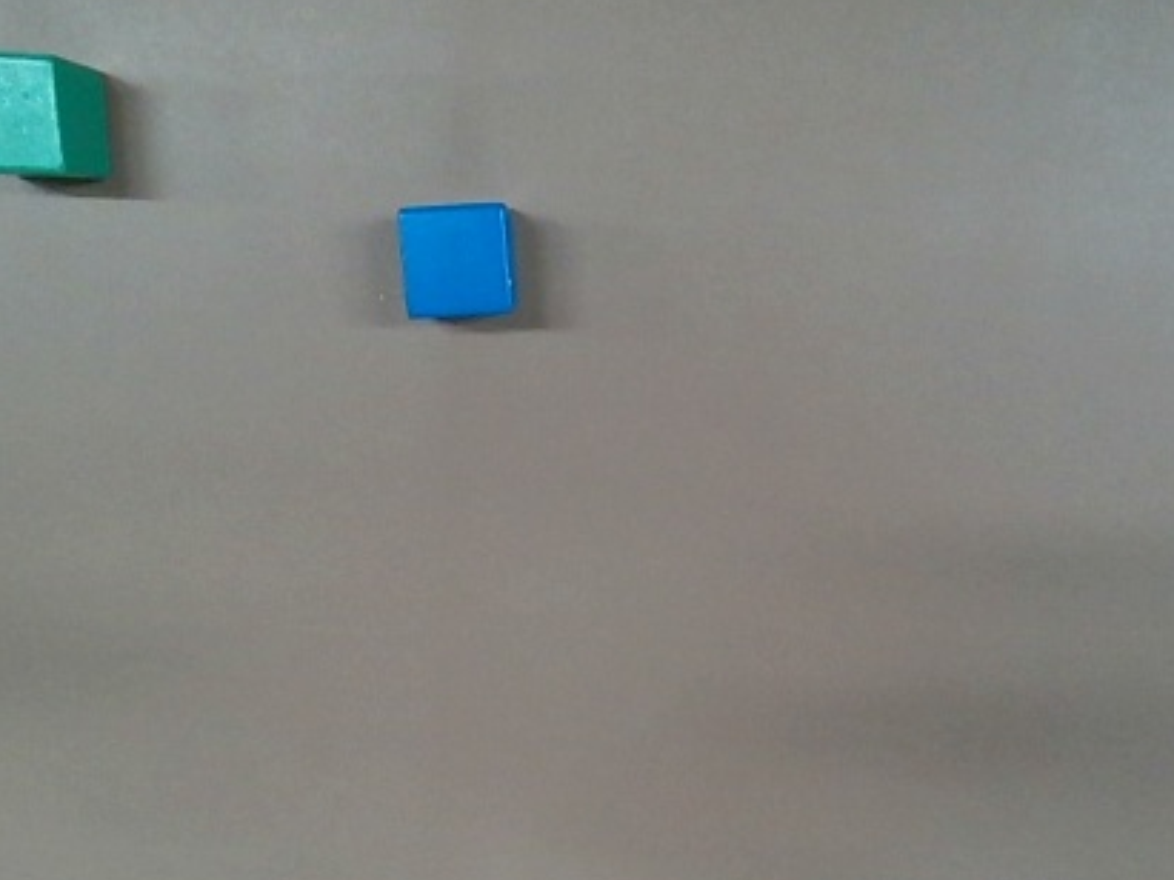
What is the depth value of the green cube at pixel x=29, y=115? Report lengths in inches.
19 in
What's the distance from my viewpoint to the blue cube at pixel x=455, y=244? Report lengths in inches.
20 in
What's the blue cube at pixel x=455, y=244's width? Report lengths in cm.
5 cm
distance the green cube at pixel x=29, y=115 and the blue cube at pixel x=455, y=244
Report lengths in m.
0.20 m
